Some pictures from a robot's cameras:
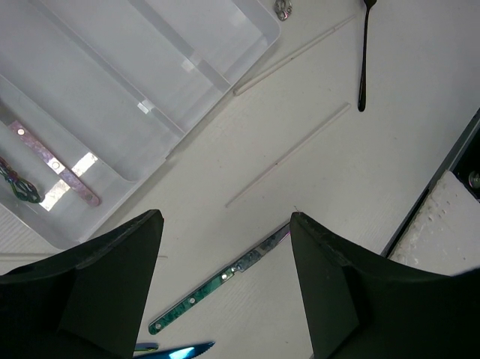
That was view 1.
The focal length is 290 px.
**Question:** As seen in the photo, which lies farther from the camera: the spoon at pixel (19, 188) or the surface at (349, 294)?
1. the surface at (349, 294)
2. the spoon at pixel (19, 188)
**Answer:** 2

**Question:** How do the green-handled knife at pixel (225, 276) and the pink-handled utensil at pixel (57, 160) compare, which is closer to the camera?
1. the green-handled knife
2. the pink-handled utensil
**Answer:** 2

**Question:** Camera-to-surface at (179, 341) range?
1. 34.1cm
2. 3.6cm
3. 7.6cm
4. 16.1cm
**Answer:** 1

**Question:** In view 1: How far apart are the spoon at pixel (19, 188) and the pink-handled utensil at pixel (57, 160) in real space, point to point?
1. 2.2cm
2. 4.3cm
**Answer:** 2

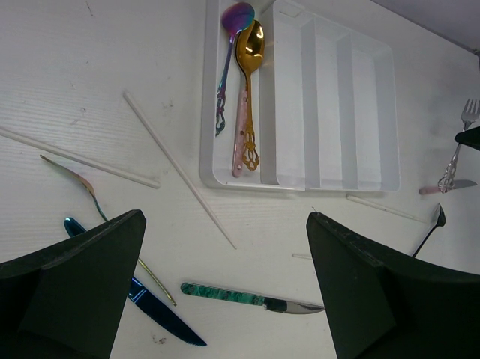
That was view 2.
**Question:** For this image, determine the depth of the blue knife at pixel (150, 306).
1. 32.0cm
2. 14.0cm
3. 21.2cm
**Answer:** 1

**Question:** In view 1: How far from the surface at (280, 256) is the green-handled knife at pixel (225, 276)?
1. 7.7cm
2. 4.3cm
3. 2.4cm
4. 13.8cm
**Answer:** 1

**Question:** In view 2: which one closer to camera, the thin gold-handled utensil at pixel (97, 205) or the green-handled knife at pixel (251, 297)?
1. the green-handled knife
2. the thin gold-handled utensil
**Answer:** 2

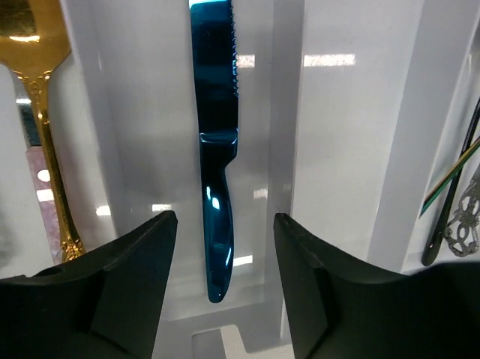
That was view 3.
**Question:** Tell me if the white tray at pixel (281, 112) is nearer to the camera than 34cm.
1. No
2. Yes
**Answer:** 2

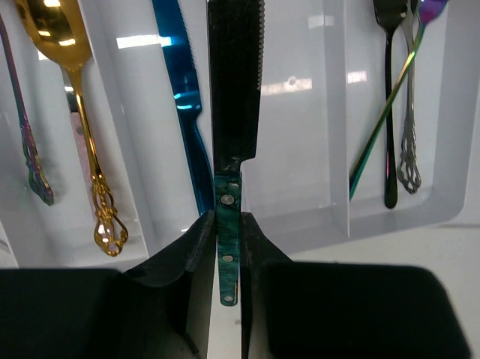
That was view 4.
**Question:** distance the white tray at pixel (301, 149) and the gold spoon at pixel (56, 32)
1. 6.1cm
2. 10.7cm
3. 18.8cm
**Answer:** 3

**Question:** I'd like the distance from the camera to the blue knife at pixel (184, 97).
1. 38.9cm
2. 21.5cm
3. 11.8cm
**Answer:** 2

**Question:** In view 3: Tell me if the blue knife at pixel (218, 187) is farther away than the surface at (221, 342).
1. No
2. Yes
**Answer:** 1

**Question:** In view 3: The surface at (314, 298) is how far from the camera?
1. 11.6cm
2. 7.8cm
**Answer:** 2

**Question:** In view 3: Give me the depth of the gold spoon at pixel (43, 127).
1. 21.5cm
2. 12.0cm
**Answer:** 2

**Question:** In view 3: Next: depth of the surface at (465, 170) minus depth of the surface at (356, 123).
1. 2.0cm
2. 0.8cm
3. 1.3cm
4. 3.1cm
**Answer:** 4

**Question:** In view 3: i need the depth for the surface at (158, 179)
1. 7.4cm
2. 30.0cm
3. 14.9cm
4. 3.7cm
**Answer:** 3

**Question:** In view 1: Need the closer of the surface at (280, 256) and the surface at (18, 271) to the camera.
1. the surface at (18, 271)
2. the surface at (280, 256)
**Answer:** 1

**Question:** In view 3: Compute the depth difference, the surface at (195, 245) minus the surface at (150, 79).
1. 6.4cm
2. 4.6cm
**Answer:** 2

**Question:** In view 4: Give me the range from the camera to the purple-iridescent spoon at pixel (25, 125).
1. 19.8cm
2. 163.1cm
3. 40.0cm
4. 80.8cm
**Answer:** 1

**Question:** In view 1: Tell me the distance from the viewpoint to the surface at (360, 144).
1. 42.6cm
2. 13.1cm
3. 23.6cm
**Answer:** 1

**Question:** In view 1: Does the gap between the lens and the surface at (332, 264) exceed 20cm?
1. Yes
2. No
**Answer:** 2

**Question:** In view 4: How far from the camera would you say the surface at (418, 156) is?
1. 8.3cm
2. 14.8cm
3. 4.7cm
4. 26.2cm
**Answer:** 4

